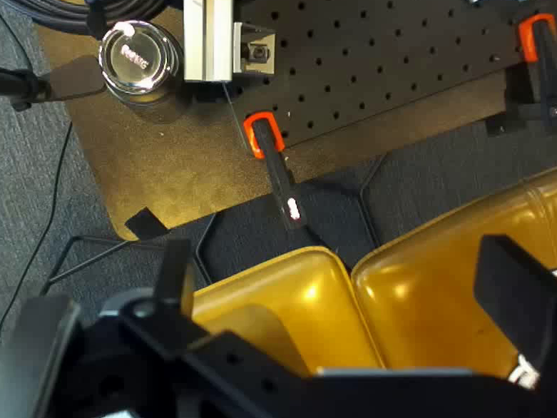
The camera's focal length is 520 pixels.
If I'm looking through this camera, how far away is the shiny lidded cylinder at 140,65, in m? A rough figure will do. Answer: Roughly 0.42 meters from the viewpoint.
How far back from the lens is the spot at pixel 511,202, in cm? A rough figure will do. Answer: About 58 centimeters from the camera.
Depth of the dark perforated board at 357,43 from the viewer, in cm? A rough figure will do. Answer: It's roughly 52 centimeters from the lens.
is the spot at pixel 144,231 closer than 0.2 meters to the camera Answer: No.
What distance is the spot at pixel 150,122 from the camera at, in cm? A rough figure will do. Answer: Estimated at 51 centimeters.
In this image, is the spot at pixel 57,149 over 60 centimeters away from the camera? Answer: Yes.
